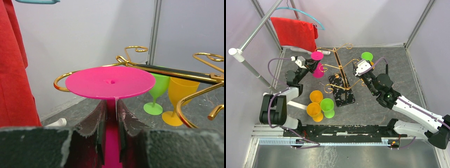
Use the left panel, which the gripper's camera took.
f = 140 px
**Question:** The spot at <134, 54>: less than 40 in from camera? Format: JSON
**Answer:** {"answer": true}

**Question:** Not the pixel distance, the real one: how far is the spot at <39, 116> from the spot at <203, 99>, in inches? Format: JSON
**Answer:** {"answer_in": 26.5}

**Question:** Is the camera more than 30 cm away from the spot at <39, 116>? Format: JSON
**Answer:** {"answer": true}

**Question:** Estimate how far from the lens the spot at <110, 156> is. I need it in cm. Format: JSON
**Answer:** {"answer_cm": 11.8}

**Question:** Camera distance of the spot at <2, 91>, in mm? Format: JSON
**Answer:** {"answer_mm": 193}

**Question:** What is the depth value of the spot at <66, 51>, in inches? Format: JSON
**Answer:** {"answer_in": 18.8}

